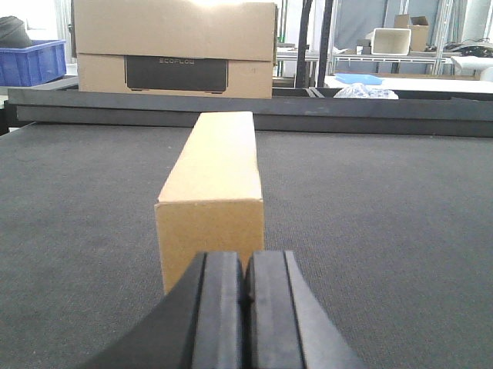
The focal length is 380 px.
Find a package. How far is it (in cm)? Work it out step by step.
Pixel: (212, 193)
Edges: (155, 206), (262, 194)
Size in the image = sqrt((262 - 155)^2 + (206 - 194)^2) = 108 px
Actual size ≈ 5.1 cm
Depth = focal length * actual size / size in the image = 380 * 5.1 / 108 = 17.9 cm
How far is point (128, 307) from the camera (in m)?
0.33
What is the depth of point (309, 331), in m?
0.08
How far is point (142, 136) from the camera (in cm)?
84.6
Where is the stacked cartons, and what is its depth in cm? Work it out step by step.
Pixel: (172, 50)
Edges: (76, 49), (274, 49)
Size in the image = 274 - 76 = 198 px
Actual size ≈ 46.6 cm
Depth = focal length * actual size / size in the image = 380 * 46.6 / 198 = 89.4 cm
